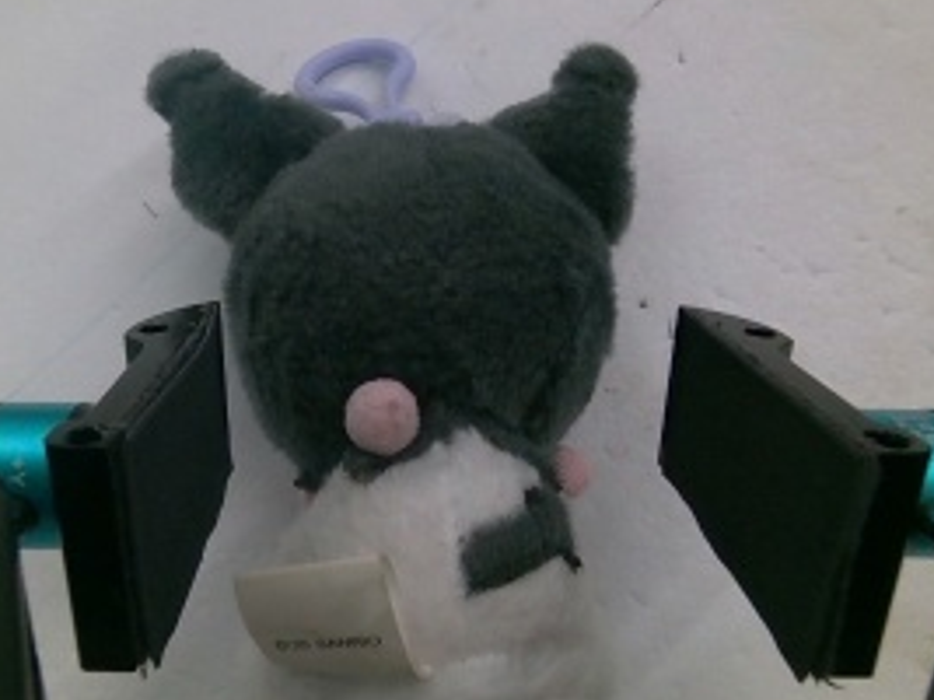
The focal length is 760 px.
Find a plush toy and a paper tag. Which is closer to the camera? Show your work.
Plush toy: pixel (421, 236), depth ≈ 10.7 cm
Paper tag: pixel (320, 617), depth ≈ 8.3 cm
Compare the depths: 8.3 < 10.7
Closer to the camera: paper tag
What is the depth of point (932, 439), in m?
0.075
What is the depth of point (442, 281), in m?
0.105
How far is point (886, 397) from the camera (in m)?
0.146
